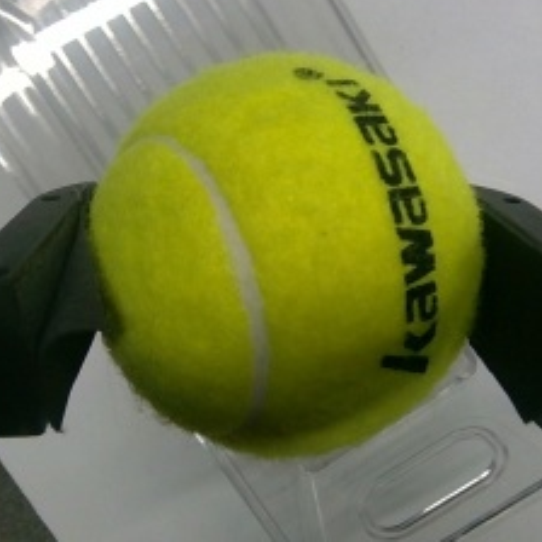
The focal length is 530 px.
Q: Is the tennis ball located at [286, 218] more than 0.02 meters in width? (Y/N)
A: Y.
